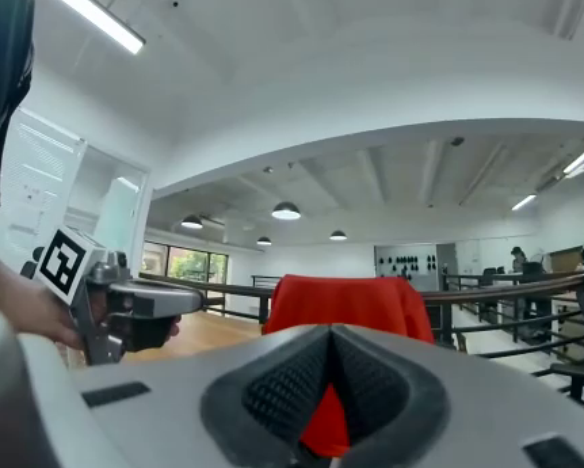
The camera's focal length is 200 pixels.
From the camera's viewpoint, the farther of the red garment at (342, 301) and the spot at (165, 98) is the spot at (165, 98).
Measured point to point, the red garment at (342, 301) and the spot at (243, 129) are 2.3 m apart.
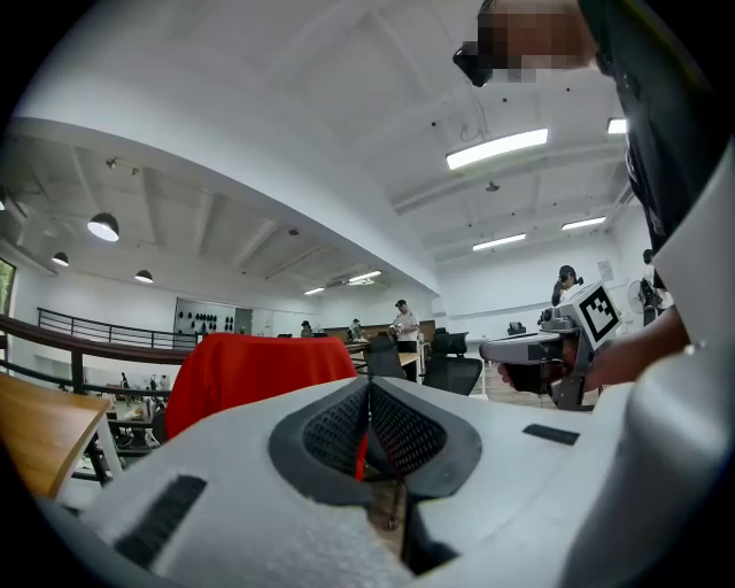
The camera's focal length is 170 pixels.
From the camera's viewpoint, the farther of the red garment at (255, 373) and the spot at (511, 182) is the spot at (511, 182).
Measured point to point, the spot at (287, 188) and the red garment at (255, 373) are 1.7 m apart.
